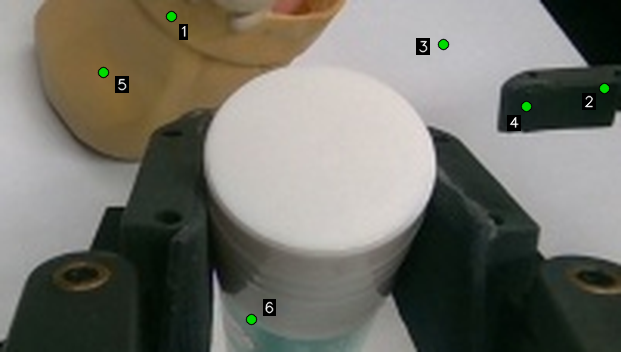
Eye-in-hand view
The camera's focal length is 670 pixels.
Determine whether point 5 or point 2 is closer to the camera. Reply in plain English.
Point 5 is nearer the lens.
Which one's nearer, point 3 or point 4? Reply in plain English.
It's point 4.
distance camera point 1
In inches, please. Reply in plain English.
It's about 7.1 inches away.
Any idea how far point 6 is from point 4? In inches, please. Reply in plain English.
It comes to 6.8 inches.
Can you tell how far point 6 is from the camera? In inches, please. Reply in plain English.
Somewhere near 4.0 inches.
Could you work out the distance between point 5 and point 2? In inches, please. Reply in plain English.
They're about 6.7 inches apart.
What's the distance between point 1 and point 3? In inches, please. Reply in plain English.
10.4 inches
